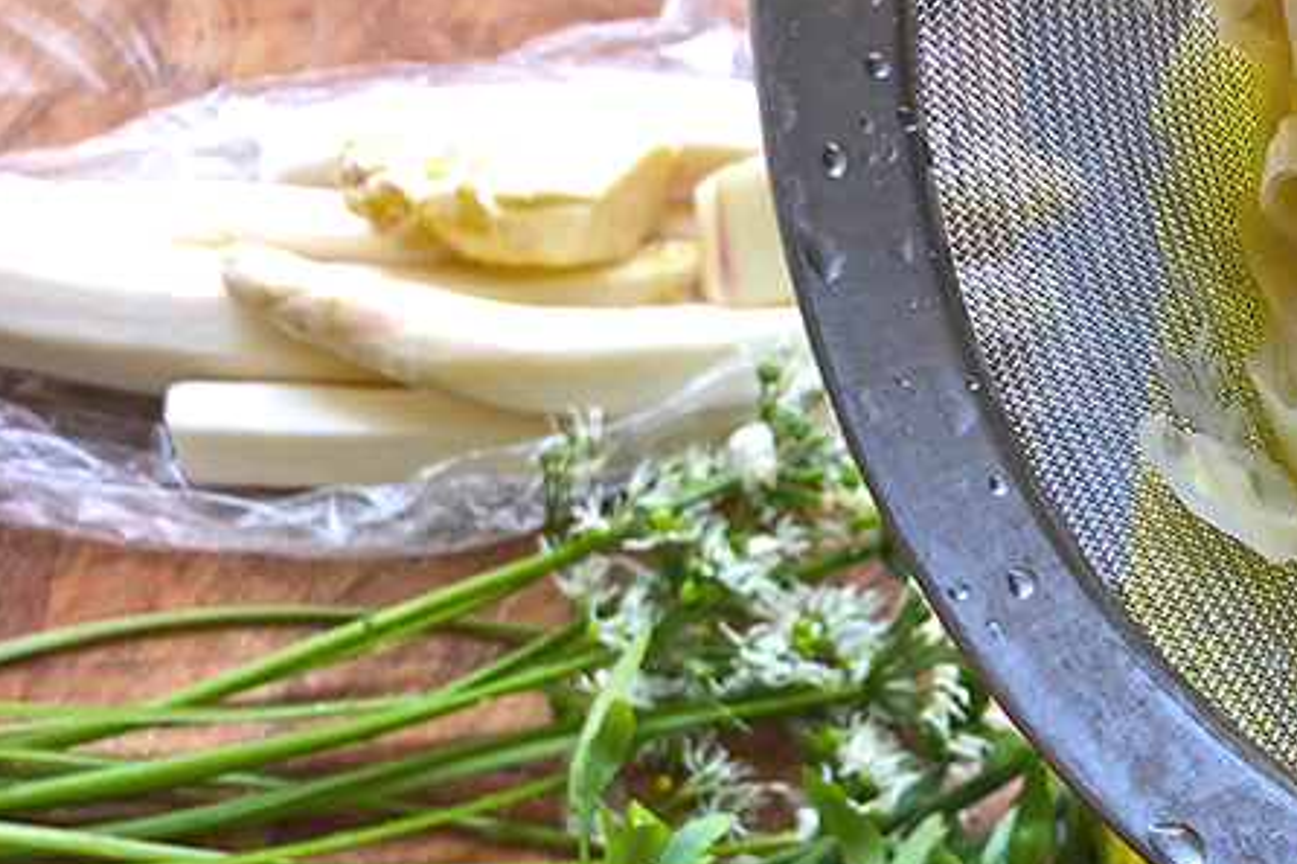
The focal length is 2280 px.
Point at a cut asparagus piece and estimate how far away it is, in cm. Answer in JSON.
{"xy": [513, 338], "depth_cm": 42.6}
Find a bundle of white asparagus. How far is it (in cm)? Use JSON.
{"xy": [370, 280], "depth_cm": 42.7}
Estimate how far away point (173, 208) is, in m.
0.444
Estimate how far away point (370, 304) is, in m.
0.422
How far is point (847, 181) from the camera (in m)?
0.275
